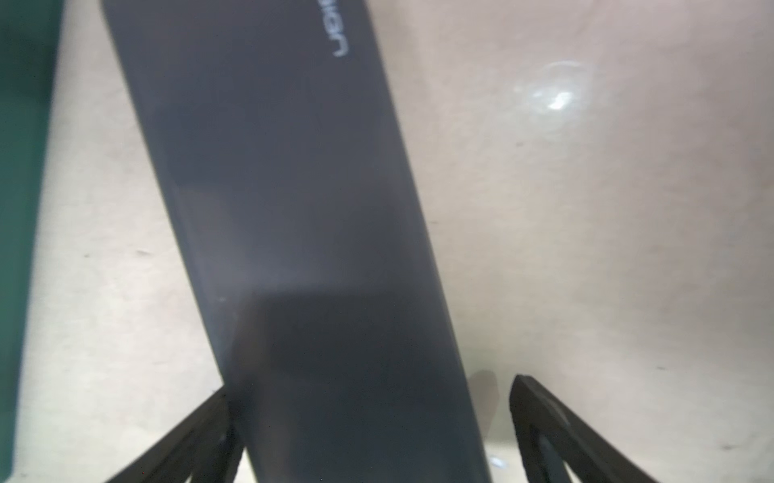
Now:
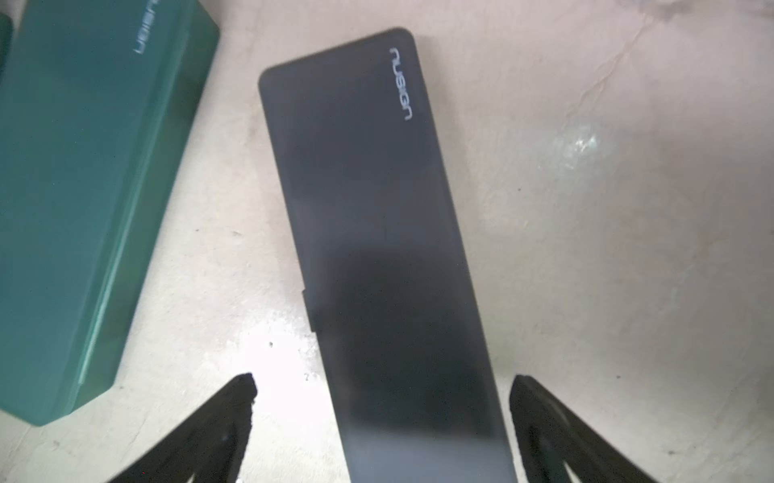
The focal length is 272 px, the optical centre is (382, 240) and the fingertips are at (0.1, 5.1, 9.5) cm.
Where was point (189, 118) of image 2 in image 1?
[42, 97]
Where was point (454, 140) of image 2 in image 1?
[425, 86]
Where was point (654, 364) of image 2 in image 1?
[703, 346]
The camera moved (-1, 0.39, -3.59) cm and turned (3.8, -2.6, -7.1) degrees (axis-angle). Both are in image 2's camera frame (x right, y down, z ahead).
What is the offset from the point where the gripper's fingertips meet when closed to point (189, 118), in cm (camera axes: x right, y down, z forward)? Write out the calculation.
In image 1: (42, 97)
Lens distortion: small
With the camera's turn undone = (42, 97) rotated by (-3.8, 2.6, 7.1) degrees = (100, 89)
Parallax in x = 100 - 189 = -89 px
Pixels from centre = 100 - 382 = -282 px
Depth = (focal length * move right - pixels from centre * move ahead) / parallax = (272 * (-1) - (-282) * (-3.59)) / (-89) = (-272 - 1012.38) / (-89) = -1284.38 / (-89) = 14.4 cm
Right of the camera ≈ -10.2 cm
Down from the camera ≈ -6.0 cm
From the fingertips = (right, down, depth) - fingertips = (-10.2, -6.0, 14.4) - (0.1, 5.1, 9.5) = (-10.3, -11.1, 4.9) cm
If I closed now, would that point be between the fingertips? no
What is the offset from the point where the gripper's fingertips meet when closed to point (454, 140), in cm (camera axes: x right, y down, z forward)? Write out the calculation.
In image 1: (425, 86)
Lens distortion: small
With the camera's turn undone = (425, 86) rotated by (-3.8, 2.6, 7.1) degrees = (453, 115)
Parallax in y = 115 - 140 = -25 px
Pixels from centre = 115 - 240 = -125 px
Depth = (focal length * move down - pixels from centre * move ahead) / parallax = (272 * 0.39 - (-125) * (-3.59)) / (-25) = (106.08 - 448.75) / (-25) = -342.67 / (-25) = 13.7 cm
Right of the camera ≈ 3.6 cm
Down from the camera ≈ -4.7 cm
From the fingertips = (right, down, depth) - fingertips = (3.6, -4.7, 13.7) - (0.1, 5.1, 9.5) = (3.5, -9.8, 4.2) cm
If I closed now, would that point be between the fingertips? no
